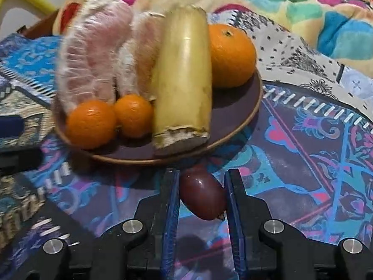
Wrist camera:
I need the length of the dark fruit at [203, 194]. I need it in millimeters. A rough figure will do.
27 mm
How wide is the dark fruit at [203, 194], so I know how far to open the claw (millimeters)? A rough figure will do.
19 mm
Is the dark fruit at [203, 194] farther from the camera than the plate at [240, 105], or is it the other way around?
The plate
